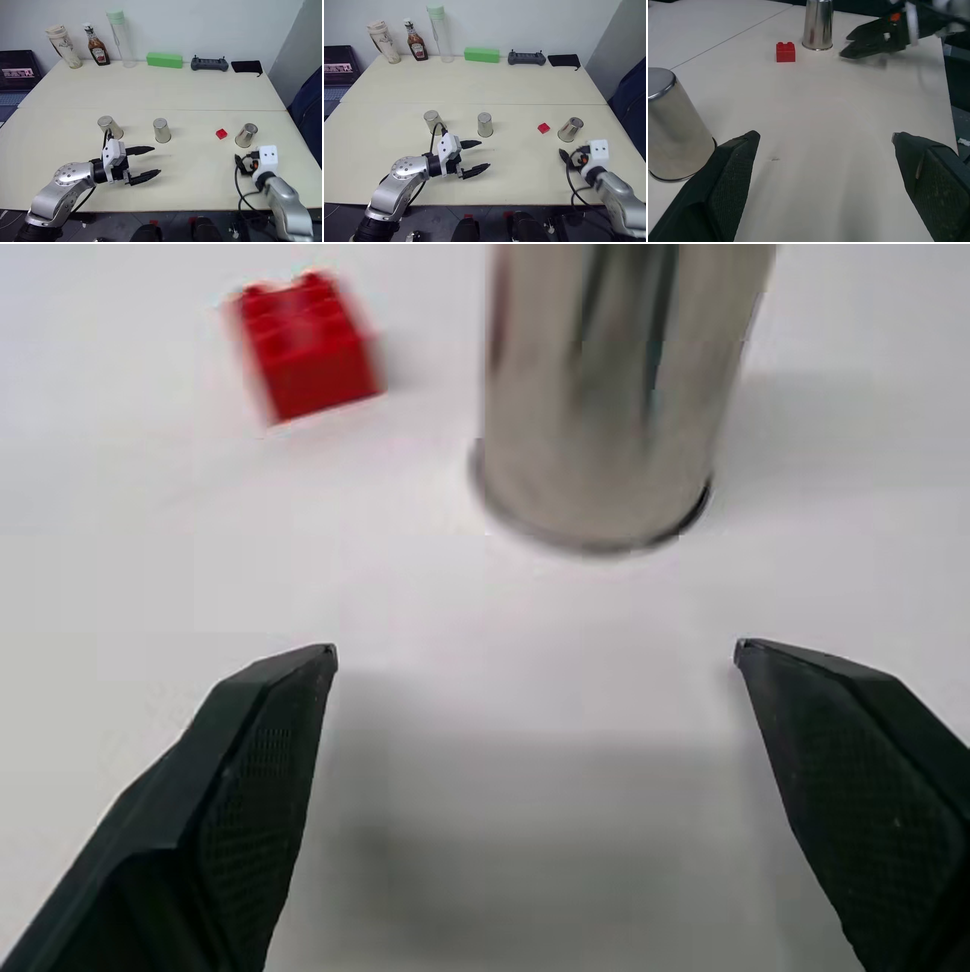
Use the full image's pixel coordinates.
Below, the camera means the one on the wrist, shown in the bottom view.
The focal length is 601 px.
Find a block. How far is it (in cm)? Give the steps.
Pixel: (308, 345)
Edge pixels: (287, 284), (324, 410)
Apparent span = sqrt((324 - 287)^2 + (410 - 284)^2) = 131 px
Real span ≈ 3.3 cm
Distance = focal length * real span / apparent span = 601 * 3.3 / 131 = 15.1 cm
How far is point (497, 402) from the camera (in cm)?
11.9
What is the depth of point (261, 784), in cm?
7.0
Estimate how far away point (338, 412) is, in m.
0.164
